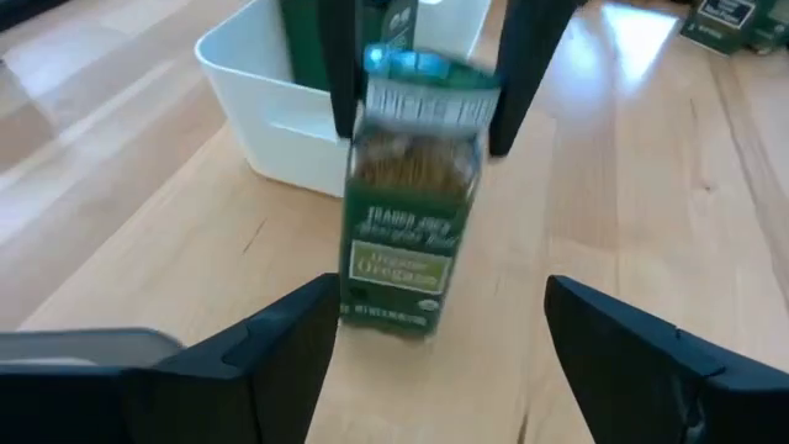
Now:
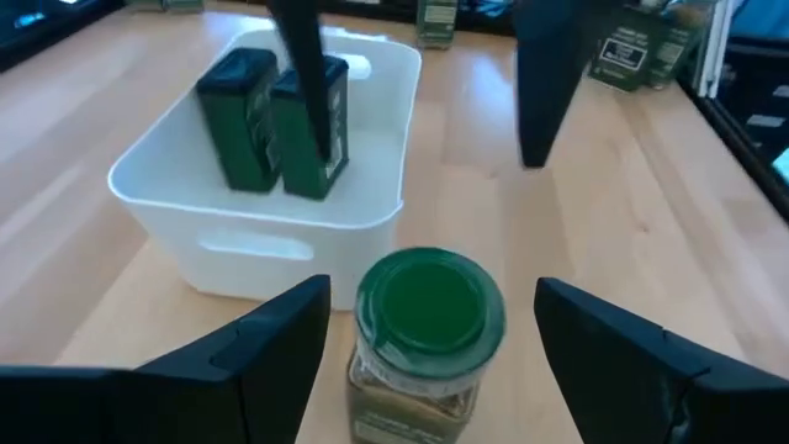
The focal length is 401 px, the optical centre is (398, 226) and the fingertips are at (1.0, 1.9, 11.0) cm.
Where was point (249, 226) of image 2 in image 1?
[308, 102]
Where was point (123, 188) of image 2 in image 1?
[207, 53]
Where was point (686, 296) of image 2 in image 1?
[737, 259]
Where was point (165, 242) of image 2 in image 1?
[236, 115]
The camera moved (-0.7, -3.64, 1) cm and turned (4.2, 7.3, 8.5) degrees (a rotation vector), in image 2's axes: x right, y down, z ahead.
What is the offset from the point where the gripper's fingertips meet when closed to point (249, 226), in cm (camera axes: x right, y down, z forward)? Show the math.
In image 1: (308, 102)
Lens distortion: small
Corrected for the turn = (308, 102) rotated by (-4.2, -7.3, -8.5) degrees = (239, 148)
Shift in y = 148 - 226 = -78 px
Pixels from centre = 148 - 226 = -78 px
Depth = (focal length * move down - pixels from centre * move ahead) / shift = (401 * (-3.64) - (-78) * 1) / (-78) = (-1459.64 - (-78)) / (-78) = -1381.64 / (-78) = 17.7 cm
Right of the camera = (x - centre x) * depth / focal length = (249 - 398) * 17.7 / 401 = -6.6 cm
Down from the camera = (y - centre y) * depth / focal length = (226 - 226) * 17.7 / 401 = 0.0 cm
From the fingertips = (right, down, depth) - fingertips = (-6.6, 0.0, 17.7) - (1.0, 1.9, 11.0) = (-7.6, -1.9, 6.7) cm
Between the fingers? no
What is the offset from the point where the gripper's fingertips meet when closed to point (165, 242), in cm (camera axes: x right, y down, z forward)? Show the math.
In image 1: (236, 115)
Lens distortion: small
Corrected for the turn = (236, 115) rotated by (-4.2, -7.3, -8.5) degrees = (163, 170)
Shift in y = 170 - 242 = -72 px
Pixels from centre = 170 - 226 = -56 px
Depth = (focal length * move down - pixels from centre * move ahead) / shift = (401 * (-3.64) - (-56) * 1) / (-72) = (-1459.64 - (-56)) / (-72) = -1403.64 / (-72) = 19.5 cm
Right of the camera = (x - centre x) * depth / focal length = (165 - 398) * 19.5 / 401 = -11.3 cm
Down from the camera = (y - centre y) * depth / focal length = (242 - 226) * 19.5 / 401 = 0.8 cm
From the fingertips = (right, down, depth) - fingertips = (-11.3, 0.8, 19.5) - (1.0, 1.9, 11.0) = (-12.3, -1.1, 8.5) cm
Between the fingers? no
